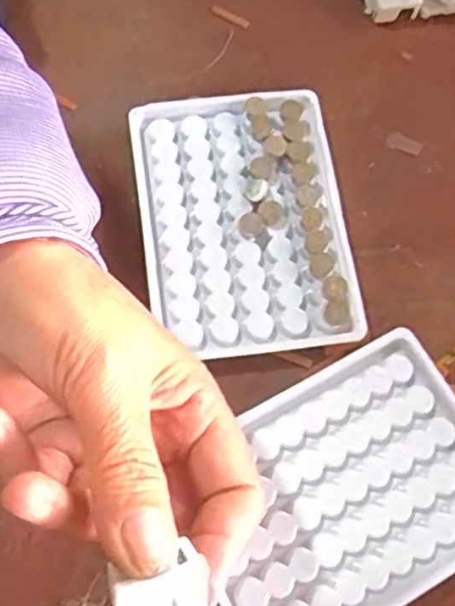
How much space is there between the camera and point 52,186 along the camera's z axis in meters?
0.24

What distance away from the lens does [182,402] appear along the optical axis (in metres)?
0.22

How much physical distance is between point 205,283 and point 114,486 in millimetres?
134

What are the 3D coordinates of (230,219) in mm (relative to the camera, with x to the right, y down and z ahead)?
(1, -40, 311)

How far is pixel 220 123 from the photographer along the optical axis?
0.33 m

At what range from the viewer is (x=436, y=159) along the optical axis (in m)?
0.34

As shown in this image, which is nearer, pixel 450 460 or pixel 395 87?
pixel 450 460

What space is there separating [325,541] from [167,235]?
0.15 metres

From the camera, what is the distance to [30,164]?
236 mm

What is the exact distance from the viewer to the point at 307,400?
28.9cm

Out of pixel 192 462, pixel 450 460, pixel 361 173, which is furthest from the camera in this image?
pixel 361 173

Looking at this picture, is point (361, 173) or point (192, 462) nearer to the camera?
point (192, 462)

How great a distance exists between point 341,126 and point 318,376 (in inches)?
5.30

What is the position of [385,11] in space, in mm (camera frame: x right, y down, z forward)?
(84, -157, 359)

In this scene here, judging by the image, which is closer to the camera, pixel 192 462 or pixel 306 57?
pixel 192 462

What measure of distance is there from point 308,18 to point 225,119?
8.9 cm

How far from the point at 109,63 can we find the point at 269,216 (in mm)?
121

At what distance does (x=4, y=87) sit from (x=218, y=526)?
7.16 inches

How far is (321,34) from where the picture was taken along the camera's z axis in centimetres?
36.2

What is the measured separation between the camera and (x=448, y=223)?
0.33 metres

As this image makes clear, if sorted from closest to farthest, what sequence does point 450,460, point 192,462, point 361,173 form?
point 192,462 < point 450,460 < point 361,173

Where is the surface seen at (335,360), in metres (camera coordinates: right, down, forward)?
(0.048, 0.026, 0.299)

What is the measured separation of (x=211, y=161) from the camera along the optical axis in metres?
0.32
